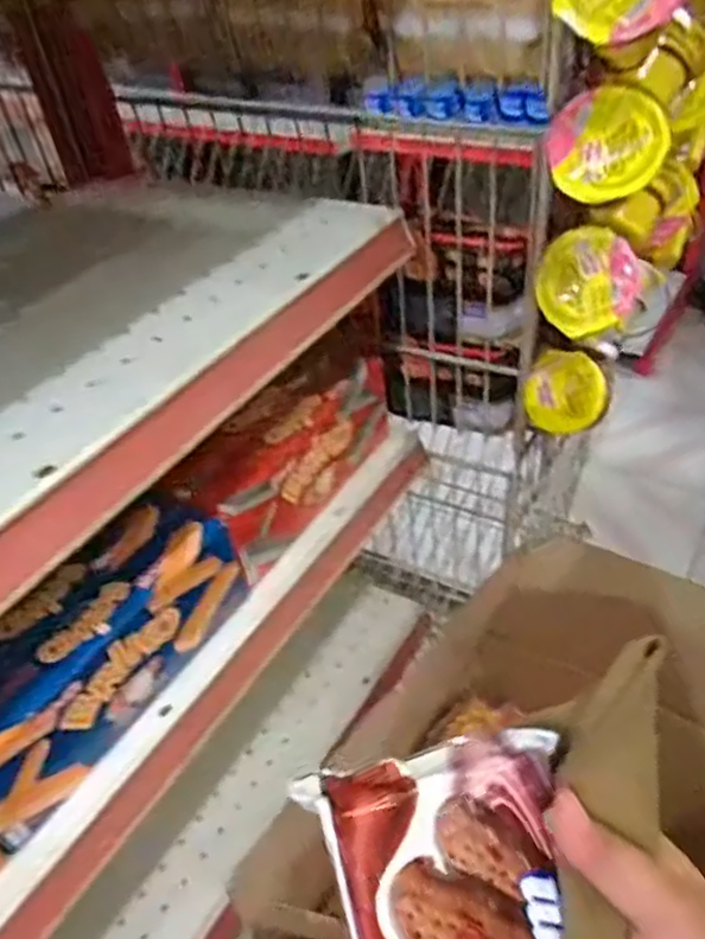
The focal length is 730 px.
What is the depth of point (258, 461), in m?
0.55
